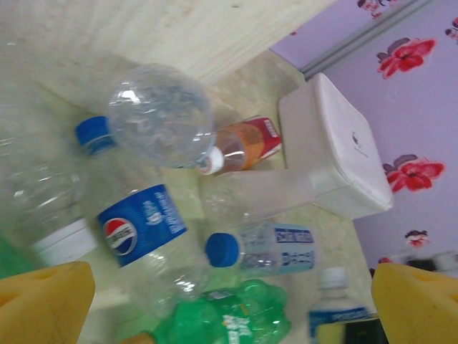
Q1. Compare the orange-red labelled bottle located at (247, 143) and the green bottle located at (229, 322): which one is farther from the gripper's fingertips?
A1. The orange-red labelled bottle

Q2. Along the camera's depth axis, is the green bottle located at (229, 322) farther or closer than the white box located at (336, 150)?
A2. Closer

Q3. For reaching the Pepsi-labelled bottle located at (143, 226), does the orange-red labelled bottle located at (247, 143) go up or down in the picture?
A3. Down

